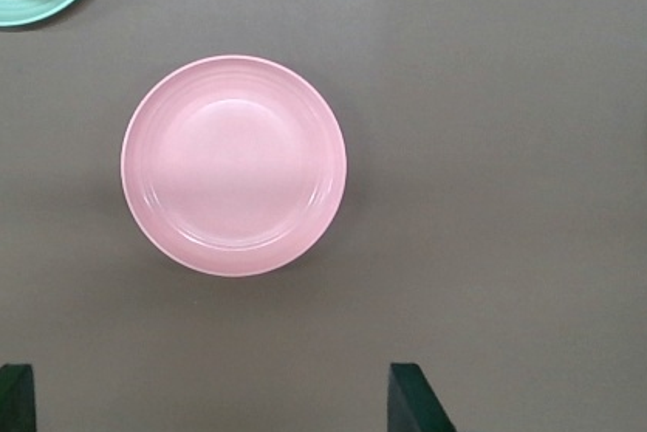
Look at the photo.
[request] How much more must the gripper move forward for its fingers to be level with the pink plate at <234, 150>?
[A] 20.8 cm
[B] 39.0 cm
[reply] B
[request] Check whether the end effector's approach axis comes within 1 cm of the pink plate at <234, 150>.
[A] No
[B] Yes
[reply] A
